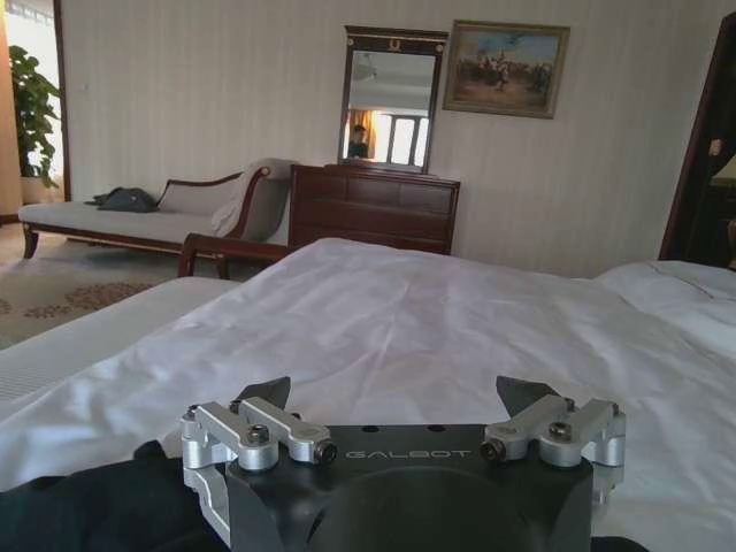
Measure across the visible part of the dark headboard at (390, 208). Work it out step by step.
Real size ~ 111.5 cm
Edges: (291, 204), (454, 212)
Size in pixels = sqrt((454 - 291)**2 + (212 - 204)**2) = 163 px
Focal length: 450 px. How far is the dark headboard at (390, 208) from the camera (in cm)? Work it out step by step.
Depth = focal length * real size / size in pixels = 450 * 111.5 / 163 = 307.8 cm
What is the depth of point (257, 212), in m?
3.045
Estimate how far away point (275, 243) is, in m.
3.612
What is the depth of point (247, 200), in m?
2.915
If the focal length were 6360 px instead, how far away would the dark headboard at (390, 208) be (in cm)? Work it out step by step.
Depth = focal length * real size / size in pixels = 6360 * 111.5 / 163 = 4350.6 cm
